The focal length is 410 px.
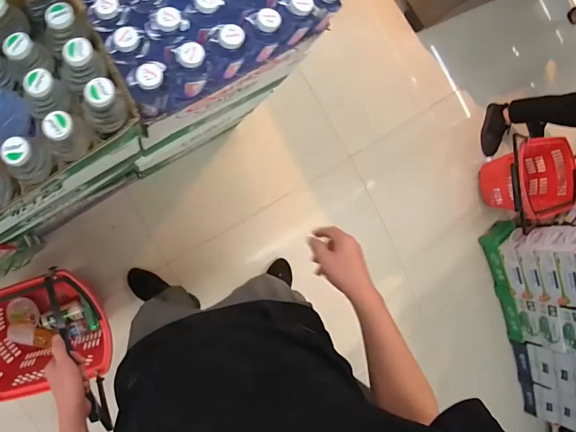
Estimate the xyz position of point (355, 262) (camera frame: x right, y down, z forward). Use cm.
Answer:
(9.8, 6.6, 57.7)

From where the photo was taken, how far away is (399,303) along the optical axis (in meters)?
1.624

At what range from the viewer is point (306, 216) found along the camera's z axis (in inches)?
60.51

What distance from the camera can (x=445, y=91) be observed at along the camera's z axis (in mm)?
1739

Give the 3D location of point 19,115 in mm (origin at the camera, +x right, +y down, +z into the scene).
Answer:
(-356, -138, 445)

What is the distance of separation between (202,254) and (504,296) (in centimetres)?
144.9

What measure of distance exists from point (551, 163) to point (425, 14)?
921 mm

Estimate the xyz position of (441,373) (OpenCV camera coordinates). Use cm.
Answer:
(77.1, 74.4, 175.4)

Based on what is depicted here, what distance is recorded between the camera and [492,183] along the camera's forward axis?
166.1 centimetres

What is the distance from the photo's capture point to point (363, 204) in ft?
5.194

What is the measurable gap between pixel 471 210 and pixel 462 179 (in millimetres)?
148

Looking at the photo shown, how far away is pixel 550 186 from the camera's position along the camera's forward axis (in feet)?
5.579

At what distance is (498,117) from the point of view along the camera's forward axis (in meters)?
1.752

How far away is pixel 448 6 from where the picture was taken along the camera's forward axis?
141.1 centimetres

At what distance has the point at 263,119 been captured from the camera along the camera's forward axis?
150.4 cm
